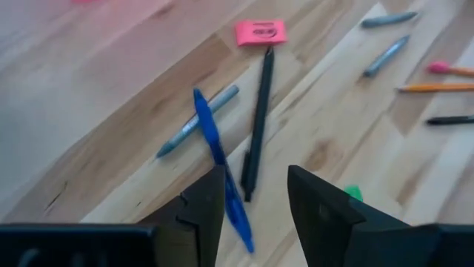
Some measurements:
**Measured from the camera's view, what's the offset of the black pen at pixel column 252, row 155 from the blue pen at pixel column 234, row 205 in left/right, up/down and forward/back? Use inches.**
0.6 inches right, 1.6 inches up, 0.3 inches forward

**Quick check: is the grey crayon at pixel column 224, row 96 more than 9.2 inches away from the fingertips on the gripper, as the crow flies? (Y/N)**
N

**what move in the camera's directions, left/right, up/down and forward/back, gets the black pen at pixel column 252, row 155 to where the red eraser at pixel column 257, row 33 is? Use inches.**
0.2 inches right, 4.5 inches up, 0.6 inches forward

